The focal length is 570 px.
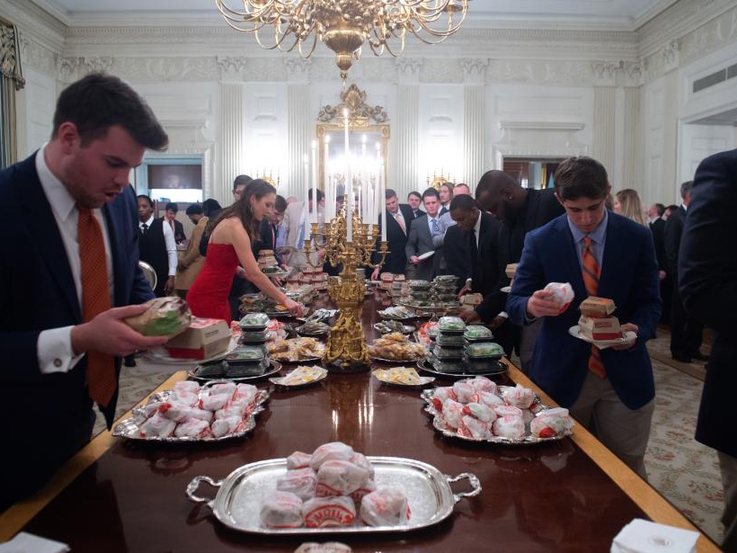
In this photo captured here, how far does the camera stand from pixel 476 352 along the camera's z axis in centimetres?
197

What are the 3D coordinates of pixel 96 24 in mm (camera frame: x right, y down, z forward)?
(-4504, -4169, 9443)

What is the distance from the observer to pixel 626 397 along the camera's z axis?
1.92 meters

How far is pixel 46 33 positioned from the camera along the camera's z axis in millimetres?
9015

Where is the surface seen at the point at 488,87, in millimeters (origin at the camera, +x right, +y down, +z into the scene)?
(2045, -3216, 9789)

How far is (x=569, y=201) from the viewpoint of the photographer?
196 centimetres

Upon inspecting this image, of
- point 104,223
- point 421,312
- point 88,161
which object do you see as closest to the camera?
point 88,161

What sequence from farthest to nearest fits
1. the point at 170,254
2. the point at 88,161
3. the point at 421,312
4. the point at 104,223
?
the point at 170,254 → the point at 421,312 → the point at 104,223 → the point at 88,161

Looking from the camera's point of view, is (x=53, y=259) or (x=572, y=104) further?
(x=572, y=104)

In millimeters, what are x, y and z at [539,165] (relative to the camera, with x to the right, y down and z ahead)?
(3032, -1974, 10182)

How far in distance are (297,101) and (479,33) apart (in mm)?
3254

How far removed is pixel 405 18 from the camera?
3980 mm

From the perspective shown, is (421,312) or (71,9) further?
(71,9)

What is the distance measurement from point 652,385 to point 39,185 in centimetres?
192

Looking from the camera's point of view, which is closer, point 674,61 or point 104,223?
point 104,223

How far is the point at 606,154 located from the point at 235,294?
749 centimetres

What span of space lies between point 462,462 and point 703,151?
29.4 feet

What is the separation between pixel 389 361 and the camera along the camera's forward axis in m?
2.17

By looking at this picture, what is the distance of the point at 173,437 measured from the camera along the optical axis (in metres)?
1.37

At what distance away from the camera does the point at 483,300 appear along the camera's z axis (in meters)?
3.06

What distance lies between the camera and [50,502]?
1093 mm

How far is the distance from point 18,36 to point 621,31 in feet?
30.5

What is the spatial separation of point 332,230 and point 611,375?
1098 mm
